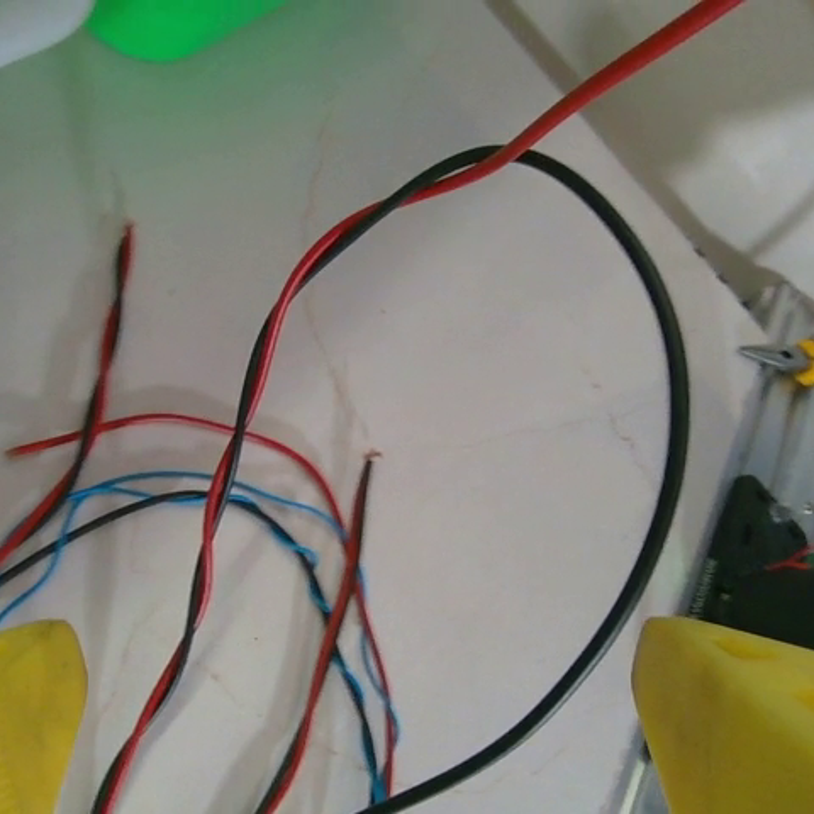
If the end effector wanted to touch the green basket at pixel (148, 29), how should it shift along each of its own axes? 8.8 centimetres left, then 9.4 centimetres up, then 25.2 centimetres forward.
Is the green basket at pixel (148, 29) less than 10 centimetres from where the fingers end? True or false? False.
